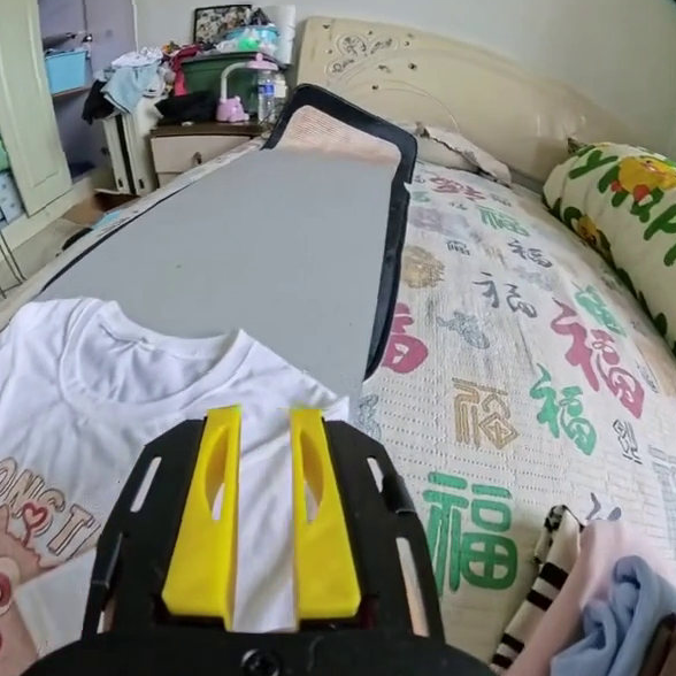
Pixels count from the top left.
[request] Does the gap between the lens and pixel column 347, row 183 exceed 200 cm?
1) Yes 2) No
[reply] 2) No
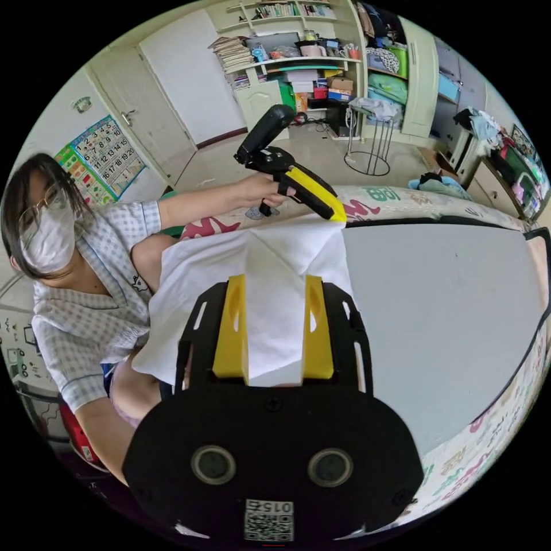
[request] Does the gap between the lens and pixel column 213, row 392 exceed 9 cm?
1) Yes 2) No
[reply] 2) No
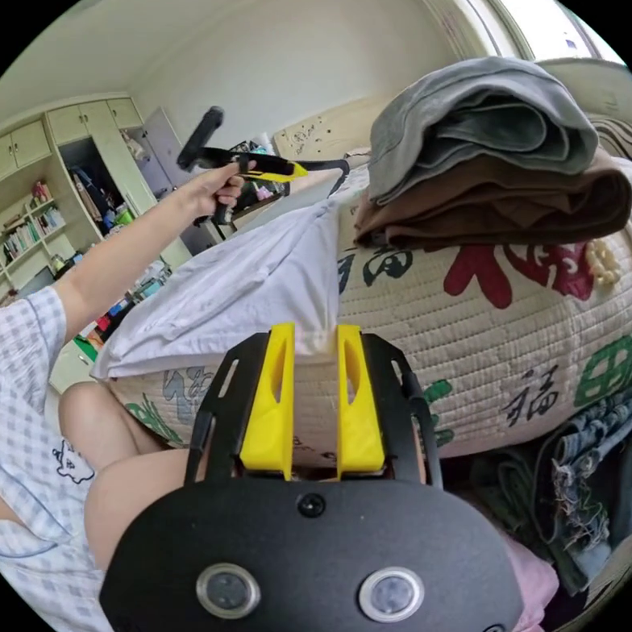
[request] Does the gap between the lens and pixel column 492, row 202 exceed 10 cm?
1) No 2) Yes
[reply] 2) Yes
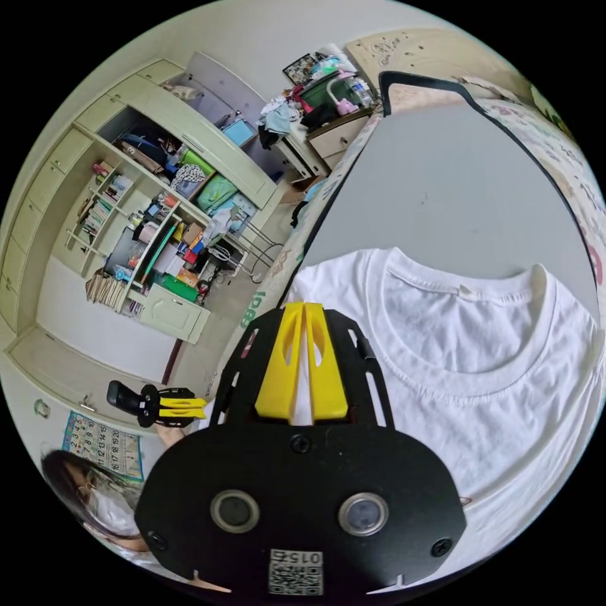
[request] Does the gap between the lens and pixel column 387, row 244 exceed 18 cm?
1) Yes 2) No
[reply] 1) Yes
